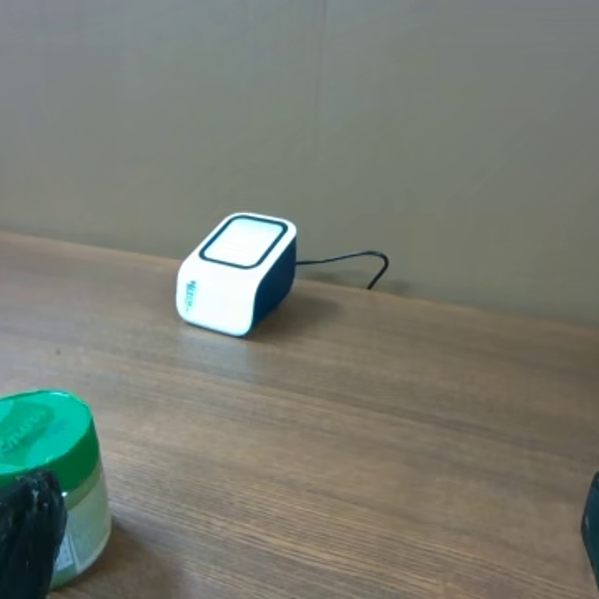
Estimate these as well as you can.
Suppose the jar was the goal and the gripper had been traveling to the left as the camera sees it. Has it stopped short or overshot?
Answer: stopped short
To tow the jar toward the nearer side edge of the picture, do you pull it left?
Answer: yes
